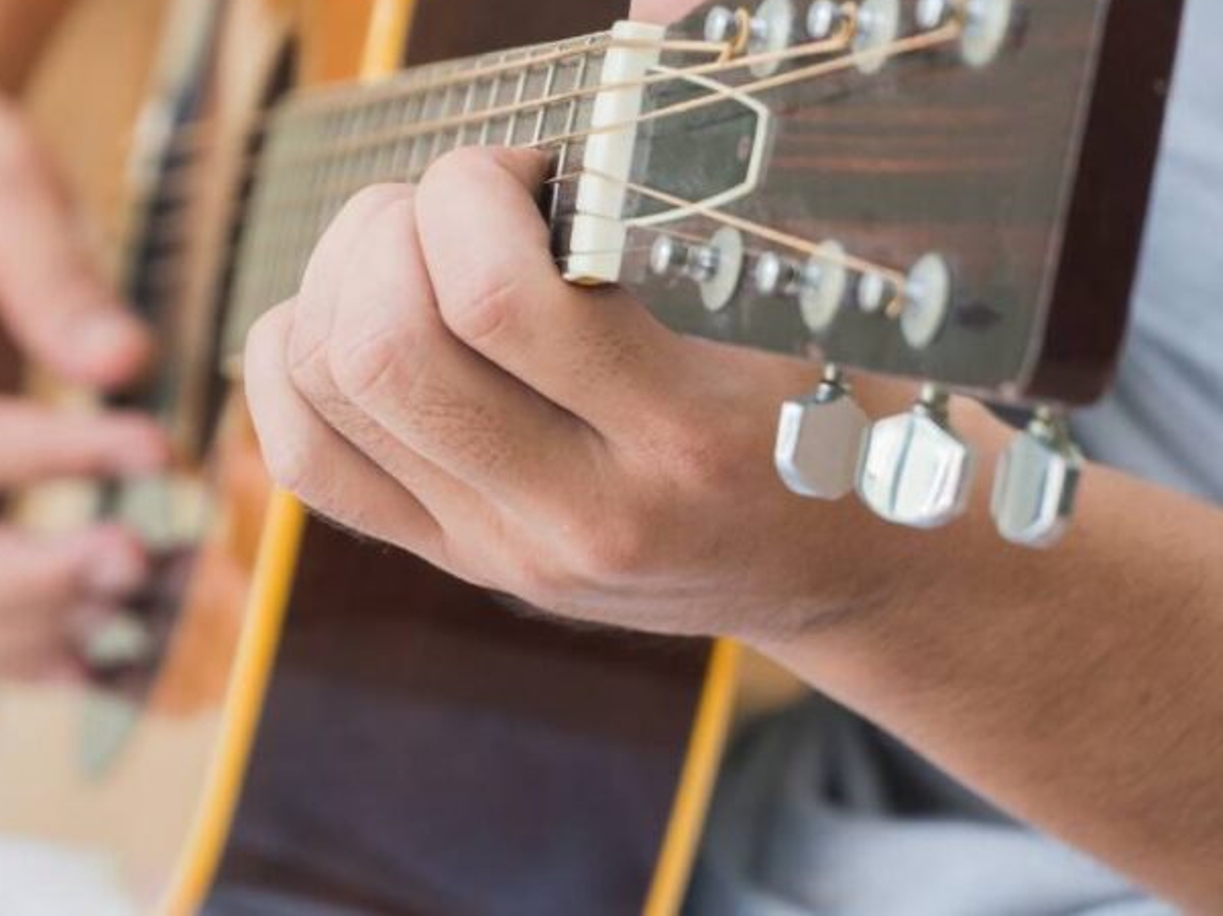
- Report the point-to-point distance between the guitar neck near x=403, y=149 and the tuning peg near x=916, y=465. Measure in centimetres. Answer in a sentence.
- It comes to 21.6cm.
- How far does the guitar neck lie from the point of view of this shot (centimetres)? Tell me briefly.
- About 76.7cm.
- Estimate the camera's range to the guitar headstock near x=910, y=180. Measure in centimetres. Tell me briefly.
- 57.4cm, roughly.
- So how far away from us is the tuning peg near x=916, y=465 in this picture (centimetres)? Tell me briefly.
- Estimated at 57.4cm.
